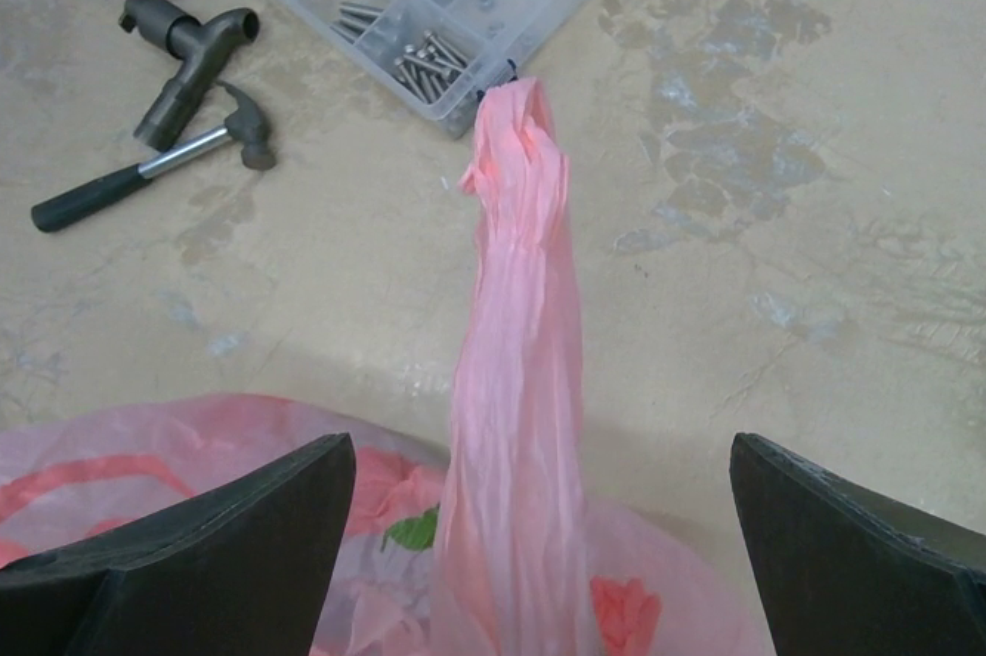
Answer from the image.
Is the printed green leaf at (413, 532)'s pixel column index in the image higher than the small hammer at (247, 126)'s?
Yes
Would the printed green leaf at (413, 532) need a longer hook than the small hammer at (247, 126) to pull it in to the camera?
No
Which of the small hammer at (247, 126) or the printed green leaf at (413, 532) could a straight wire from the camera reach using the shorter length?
The printed green leaf
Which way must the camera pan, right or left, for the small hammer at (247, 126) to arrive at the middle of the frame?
Left
